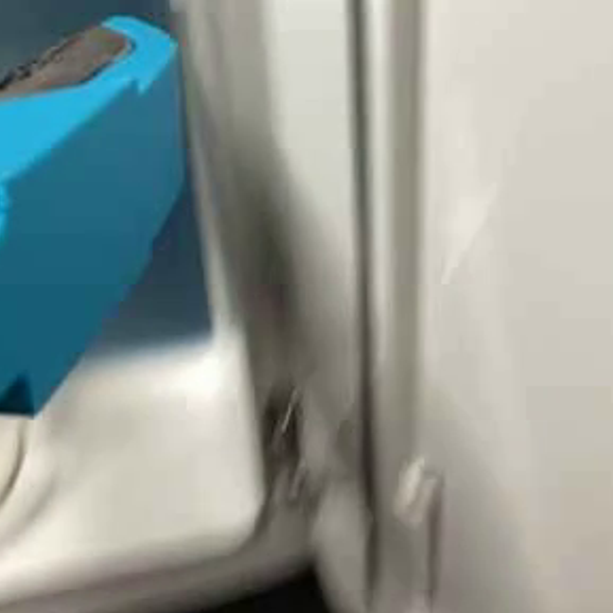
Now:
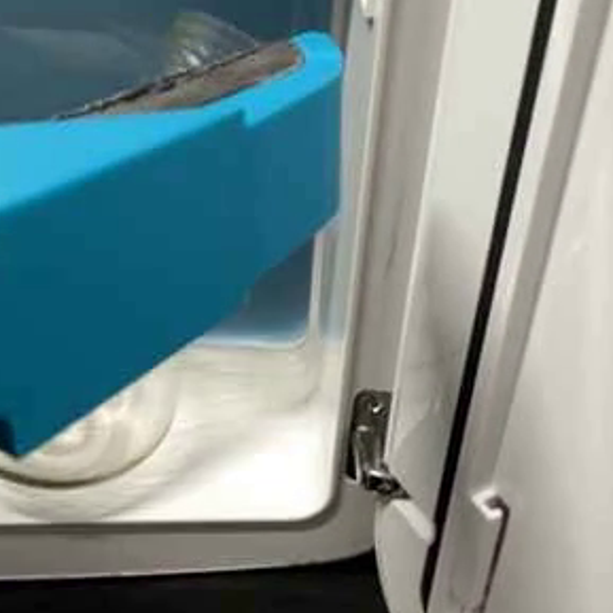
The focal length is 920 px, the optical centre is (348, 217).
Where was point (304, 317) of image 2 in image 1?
[207, 317]
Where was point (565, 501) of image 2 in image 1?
[487, 477]
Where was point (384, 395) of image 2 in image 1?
[293, 393]
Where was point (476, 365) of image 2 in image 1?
[371, 353]
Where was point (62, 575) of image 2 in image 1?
out of view
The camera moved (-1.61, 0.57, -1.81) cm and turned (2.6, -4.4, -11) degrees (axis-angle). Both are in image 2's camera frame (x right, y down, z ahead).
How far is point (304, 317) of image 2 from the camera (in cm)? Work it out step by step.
In image 1: (207, 317)
Lens distortion: small
Corrected for the turn = (207, 317) rotated by (-2.6, 4.4, 11) degrees = (257, 336)
Parallax in x = 257 - 304 = -47 px
Pixels from centre = 257 - 348 = -91 px
Depth = (focal length * move right - pixels from centre * move ahead) / parallax = (920 * (-1.61) - (-91) * (-1.81)) / (-47) = (-1481.2 - 164.71) / (-47) = -1645.91 / (-47) = 35.0 cm
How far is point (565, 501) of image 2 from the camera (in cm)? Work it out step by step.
In image 1: (487, 477)
Lens distortion: small
Corrected for the turn = (487, 477) rotated by (-2.6, 4.4, 11) degrees = (504, 555)
Parallax in x = 504 - 565 = -61 px
Pixels from centre = 504 - 348 = 156 px
Depth = (focal length * move right - pixels from centre * move ahead) / parallax = (920 * (-1.61) - 156 * (-1.81)) / (-61) = (-1481.2 - (-282.36)) / (-61) = -1198.84 / (-61) = 19.7 cm
